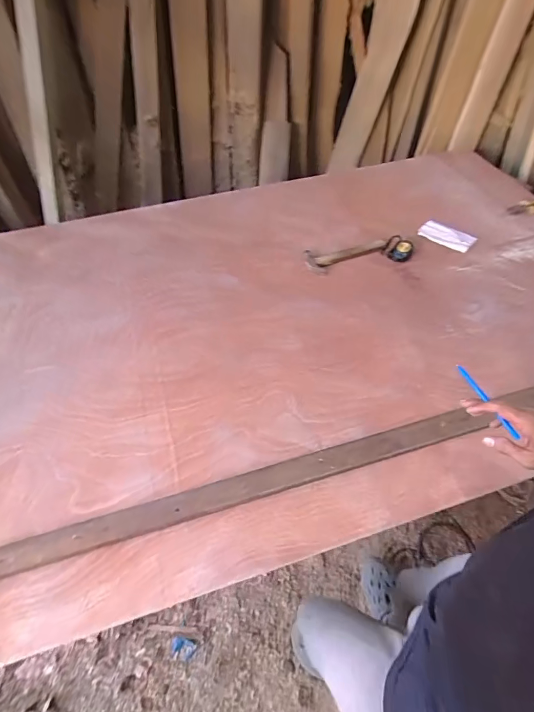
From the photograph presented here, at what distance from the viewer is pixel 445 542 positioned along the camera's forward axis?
51.77 inches

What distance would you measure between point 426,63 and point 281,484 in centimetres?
130.1

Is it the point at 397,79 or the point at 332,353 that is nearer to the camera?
the point at 332,353

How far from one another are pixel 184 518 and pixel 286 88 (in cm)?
197.4

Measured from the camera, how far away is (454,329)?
2.997ft

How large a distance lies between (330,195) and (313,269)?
0.340m

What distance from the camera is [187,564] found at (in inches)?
24.19

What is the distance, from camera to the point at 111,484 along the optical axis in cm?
70.0

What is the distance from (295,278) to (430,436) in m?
0.558

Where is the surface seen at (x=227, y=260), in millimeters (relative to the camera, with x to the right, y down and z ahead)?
(-120, -291, 1099)

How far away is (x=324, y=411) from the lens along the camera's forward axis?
79.0cm

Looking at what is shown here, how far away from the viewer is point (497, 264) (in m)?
1.035

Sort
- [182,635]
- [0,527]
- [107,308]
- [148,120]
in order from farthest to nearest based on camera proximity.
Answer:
[148,120] → [182,635] → [107,308] → [0,527]

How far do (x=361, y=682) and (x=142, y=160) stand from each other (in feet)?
7.228

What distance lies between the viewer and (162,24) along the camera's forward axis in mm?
1743

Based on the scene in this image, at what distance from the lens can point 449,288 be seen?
996mm

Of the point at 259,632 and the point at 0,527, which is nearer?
the point at 0,527

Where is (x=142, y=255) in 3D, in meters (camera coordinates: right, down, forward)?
(-0.386, -0.310, 1.110)

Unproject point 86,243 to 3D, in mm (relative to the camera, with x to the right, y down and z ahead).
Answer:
(-588, -368, 1167)

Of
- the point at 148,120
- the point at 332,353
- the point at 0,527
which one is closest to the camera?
the point at 0,527

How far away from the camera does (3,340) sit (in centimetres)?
95.1

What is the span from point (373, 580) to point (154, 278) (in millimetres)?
1190

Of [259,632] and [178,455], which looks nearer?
[178,455]
